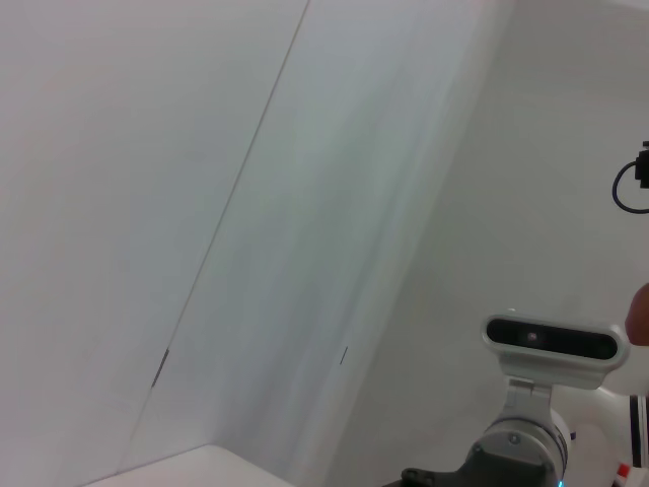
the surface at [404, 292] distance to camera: 1.837 m
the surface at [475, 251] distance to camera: 1.808 m
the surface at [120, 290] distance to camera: 0.576 m
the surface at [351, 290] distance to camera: 1.320 m
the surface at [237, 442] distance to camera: 1.016 m
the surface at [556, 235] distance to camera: 1.763 m
